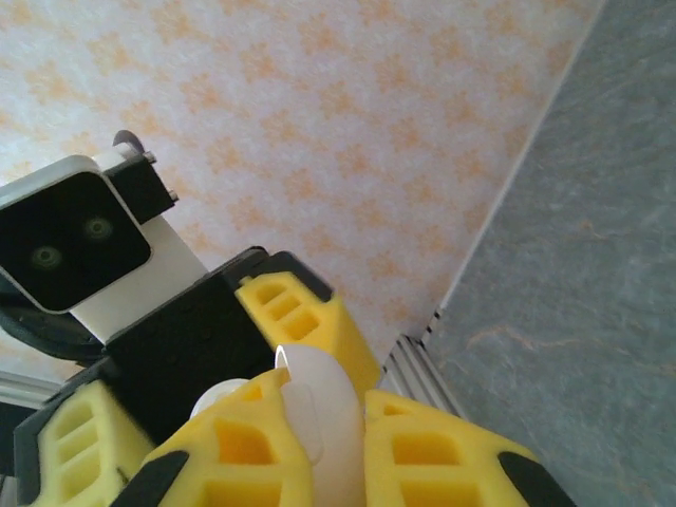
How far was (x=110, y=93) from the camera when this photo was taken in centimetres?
57.2

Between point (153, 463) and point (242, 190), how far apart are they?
610 millimetres

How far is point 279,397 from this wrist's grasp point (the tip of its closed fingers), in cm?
1.9

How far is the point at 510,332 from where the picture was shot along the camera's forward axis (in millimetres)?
511

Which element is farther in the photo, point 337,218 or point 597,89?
point 337,218

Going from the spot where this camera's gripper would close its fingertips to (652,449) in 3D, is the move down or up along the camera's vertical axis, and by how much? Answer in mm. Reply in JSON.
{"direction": "down", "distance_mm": 122}

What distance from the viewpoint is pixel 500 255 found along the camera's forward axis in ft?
1.91

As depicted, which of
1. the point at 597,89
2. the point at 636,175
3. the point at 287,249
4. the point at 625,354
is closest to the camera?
the point at 625,354

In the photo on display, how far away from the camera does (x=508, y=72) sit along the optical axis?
0.65m

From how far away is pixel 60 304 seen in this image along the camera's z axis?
0.14 metres

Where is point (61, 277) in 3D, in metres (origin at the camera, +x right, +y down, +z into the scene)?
(-0.096, 0.009, 0.140)

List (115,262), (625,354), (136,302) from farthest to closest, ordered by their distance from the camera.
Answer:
(625,354)
(136,302)
(115,262)

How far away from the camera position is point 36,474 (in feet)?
0.38

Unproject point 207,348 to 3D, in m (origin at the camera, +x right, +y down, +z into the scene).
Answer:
(-0.054, 0.040, 0.166)

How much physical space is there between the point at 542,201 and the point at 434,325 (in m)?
0.28

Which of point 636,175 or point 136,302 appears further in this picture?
point 636,175

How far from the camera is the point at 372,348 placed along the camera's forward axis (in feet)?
2.55

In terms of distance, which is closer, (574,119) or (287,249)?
(574,119)

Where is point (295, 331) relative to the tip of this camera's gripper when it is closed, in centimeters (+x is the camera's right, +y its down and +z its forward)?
(-1.5, -1.0, 3.7)

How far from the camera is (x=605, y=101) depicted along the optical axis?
19.50 inches

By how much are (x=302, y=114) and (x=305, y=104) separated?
0.053ft

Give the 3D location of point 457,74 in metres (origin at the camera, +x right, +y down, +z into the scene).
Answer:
(0.181, -0.275, 0.643)

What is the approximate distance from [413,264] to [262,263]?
588 mm

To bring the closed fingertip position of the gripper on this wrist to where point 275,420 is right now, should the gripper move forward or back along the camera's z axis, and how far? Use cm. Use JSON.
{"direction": "back", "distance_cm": 2.0}

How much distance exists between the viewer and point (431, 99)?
0.65 meters

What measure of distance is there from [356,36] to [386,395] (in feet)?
2.04

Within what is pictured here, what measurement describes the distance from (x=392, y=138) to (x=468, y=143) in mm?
131
